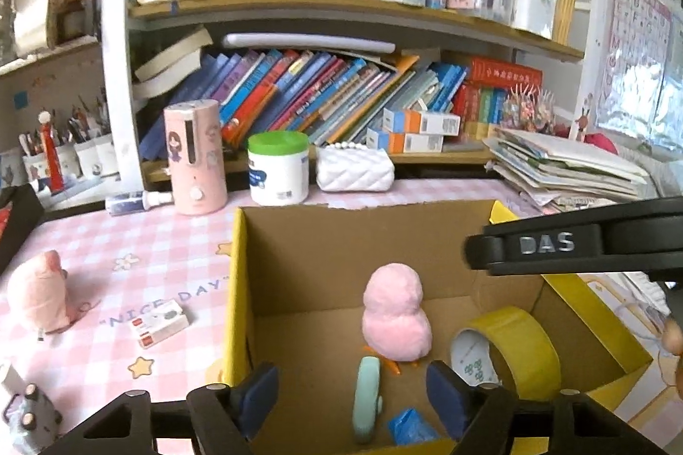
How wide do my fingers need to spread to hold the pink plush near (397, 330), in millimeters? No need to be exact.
about 50 mm
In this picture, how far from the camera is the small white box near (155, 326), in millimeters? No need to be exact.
about 320 mm
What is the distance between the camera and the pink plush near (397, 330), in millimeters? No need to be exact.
about 291 mm
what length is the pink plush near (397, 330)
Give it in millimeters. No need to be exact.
about 79 mm
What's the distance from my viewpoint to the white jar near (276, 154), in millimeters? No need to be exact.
about 506 mm
